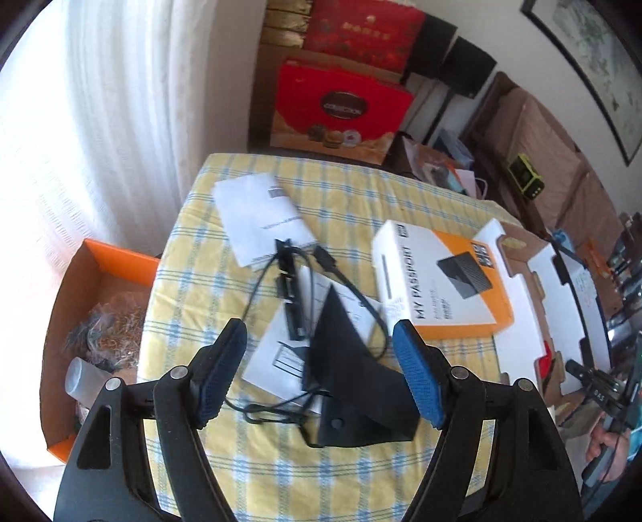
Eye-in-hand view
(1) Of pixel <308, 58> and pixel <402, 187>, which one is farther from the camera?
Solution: Pixel <308, 58>.
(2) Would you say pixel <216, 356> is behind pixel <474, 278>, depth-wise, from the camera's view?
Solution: No.
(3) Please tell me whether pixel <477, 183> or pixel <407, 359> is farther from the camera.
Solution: Pixel <477, 183>.
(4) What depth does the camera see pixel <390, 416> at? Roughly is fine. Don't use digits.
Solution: One hundred forty-one millimetres.
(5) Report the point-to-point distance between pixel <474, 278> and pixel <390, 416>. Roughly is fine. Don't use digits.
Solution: One hundred fifty-two millimetres.
